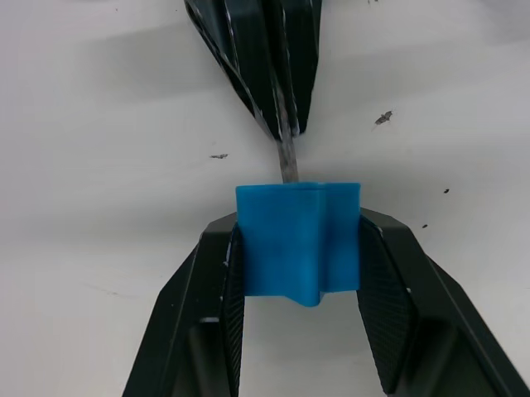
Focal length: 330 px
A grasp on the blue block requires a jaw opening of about 0.029 m.
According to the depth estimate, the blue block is 0.079 m from the camera.
